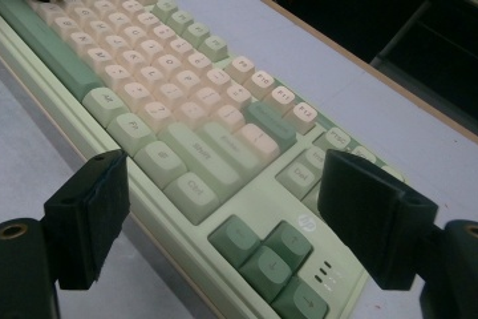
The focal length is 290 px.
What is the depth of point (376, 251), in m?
0.076
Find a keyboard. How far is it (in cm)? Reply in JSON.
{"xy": [144, 88], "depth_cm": 17.0}
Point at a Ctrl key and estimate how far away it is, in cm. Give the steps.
Location: (190, 194)
Edges: (175, 180), (209, 214)
Span in pixels = sqrt((209 - 175)^2 + (214 - 180)^2) = 48 px
Real span: about 2.2 cm
Distance = focal length * real span / span in pixels = 290 * 2.2 / 48 = 13.3 cm
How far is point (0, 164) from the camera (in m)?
0.145
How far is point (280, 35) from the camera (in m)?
0.373
